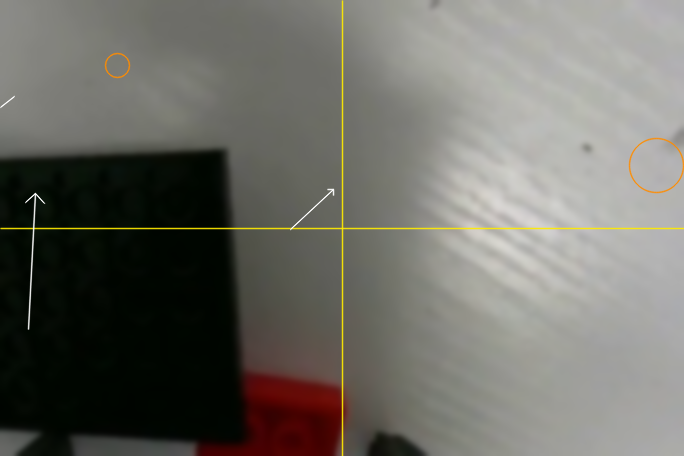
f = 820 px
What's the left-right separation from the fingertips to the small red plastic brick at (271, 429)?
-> 0.9 cm right.
